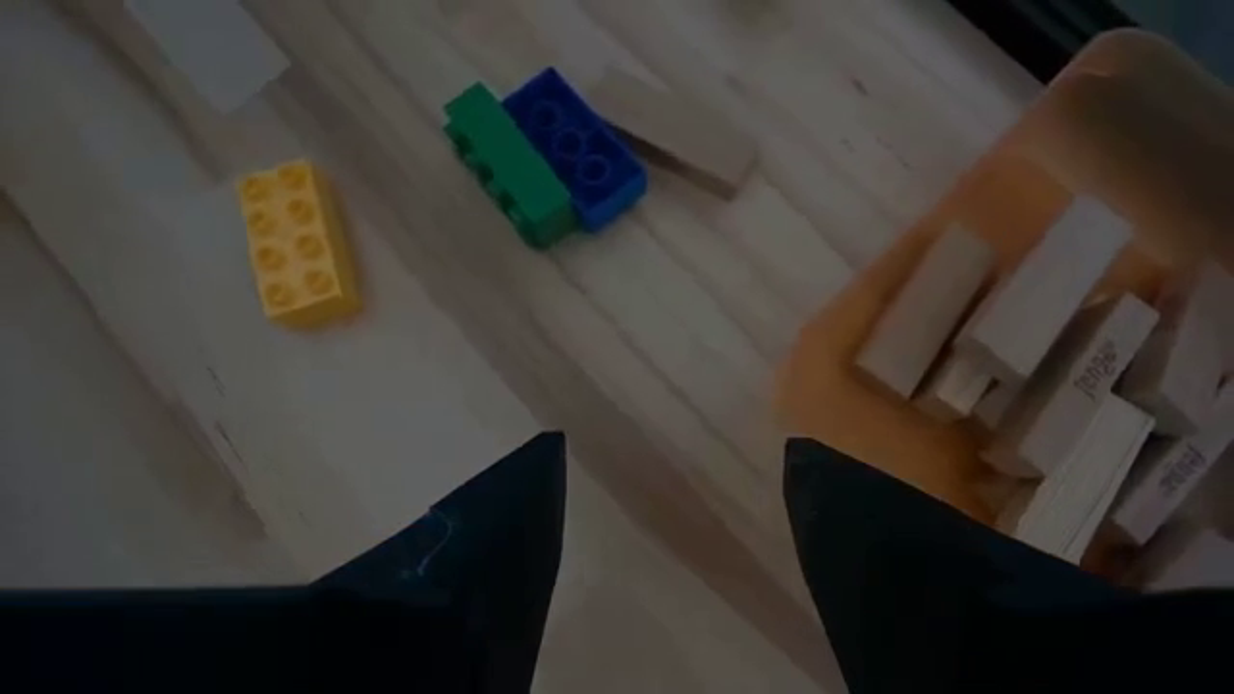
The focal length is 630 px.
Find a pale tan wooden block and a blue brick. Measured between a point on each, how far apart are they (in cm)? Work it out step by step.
Pale tan wooden block: pixel (1013, 328), depth ≈ 22.4 cm
Blue brick: pixel (592, 162), depth ≈ 25.7 cm
Difference in the image plane ≈ 16.7 cm
Depth difference = 25.7 − 22.4 = 3.3 cm
Straight-line distance = √(difference in the image plane² + depth difference²) = √(16.7² + 3.3²) = 17.0 cm
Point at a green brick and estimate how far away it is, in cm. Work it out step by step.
Location: (494, 151)
Edge pixels: (456, 99), (562, 236)
Apparent size = √((562 − 456)² + (236 − 99)²) = 173 px
Physical size ≈ 6.9 cm
Distance = focal length × physical size / apparent size = 630 × 6.9 / 173 = 25.1 cm
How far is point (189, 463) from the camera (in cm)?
25.5
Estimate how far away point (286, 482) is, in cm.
25.4
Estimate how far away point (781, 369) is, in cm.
26.3
